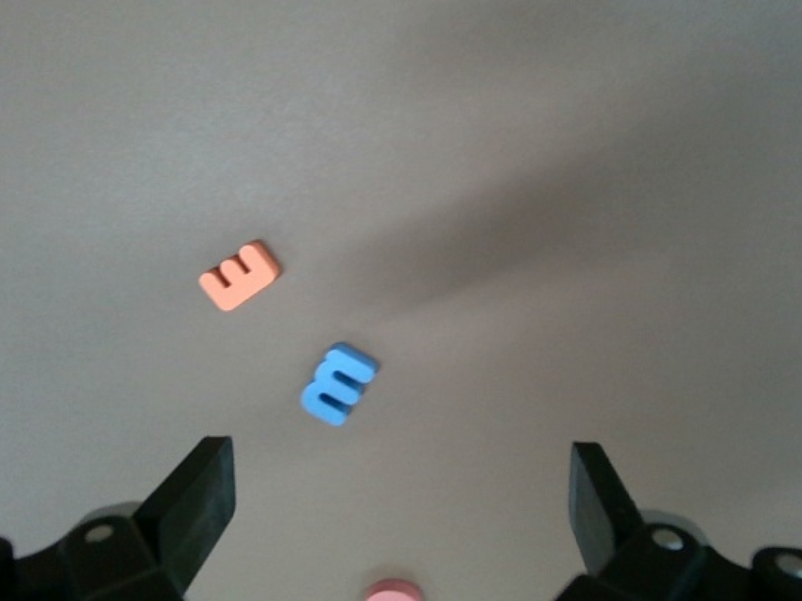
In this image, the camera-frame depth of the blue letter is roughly 27.0 centimeters.
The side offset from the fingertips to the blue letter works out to 3.6 centimeters left.
